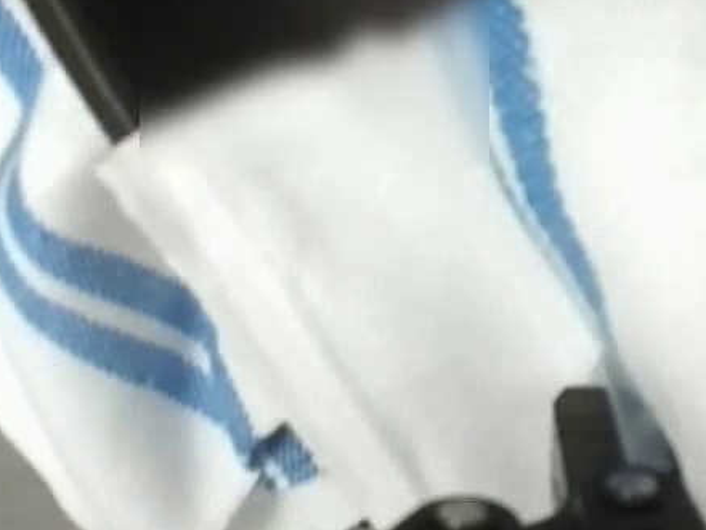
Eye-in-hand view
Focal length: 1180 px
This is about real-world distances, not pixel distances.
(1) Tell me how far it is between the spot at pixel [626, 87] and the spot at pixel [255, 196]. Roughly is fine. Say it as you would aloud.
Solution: sixty-nine millimetres
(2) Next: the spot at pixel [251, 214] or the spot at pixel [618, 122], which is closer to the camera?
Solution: the spot at pixel [618, 122]
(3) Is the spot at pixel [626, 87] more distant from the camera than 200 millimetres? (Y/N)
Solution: N
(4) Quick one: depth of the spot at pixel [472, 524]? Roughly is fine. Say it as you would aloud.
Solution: one hundred sixteen millimetres
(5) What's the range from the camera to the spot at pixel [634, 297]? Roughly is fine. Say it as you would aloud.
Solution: one hundred thirty-one millimetres
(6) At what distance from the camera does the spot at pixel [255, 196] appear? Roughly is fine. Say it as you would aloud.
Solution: one hundred eighty-five millimetres
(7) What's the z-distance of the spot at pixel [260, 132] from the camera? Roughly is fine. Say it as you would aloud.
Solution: one hundred eighty-four millimetres
